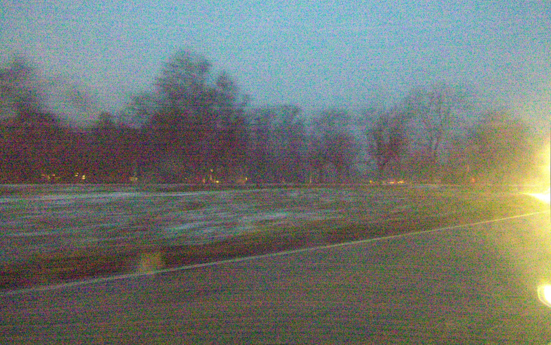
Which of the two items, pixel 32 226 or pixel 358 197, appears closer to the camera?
pixel 32 226

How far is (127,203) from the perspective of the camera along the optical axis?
11.2 metres

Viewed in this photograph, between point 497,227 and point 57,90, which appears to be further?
point 57,90

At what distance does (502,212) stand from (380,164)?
2029 centimetres

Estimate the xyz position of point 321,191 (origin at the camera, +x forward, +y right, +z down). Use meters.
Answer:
(16.28, 2.52, 0.94)

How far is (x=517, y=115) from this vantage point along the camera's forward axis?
103 feet

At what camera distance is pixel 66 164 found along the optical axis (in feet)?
193

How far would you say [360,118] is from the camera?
29.3 metres

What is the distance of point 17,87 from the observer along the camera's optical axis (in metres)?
17.0

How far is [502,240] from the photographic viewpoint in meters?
6.58

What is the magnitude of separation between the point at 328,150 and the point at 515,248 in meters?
26.5

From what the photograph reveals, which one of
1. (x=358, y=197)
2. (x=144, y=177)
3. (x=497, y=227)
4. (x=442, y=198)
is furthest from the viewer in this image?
(x=144, y=177)

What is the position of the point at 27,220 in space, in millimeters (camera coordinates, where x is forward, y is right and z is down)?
(7148, -6331, 1108)

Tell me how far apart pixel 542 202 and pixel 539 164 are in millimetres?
9458

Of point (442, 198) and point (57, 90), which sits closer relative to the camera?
point (442, 198)

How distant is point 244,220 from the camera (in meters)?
7.93

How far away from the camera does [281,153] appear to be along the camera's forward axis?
33.3 m

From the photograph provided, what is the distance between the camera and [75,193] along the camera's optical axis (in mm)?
14728

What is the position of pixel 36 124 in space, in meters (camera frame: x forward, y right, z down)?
(18.61, -15.89, -3.18)

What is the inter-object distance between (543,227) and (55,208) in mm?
15271

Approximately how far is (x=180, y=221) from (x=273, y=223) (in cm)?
257

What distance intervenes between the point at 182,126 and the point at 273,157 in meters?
34.2

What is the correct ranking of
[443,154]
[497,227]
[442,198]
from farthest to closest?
[443,154] > [442,198] > [497,227]
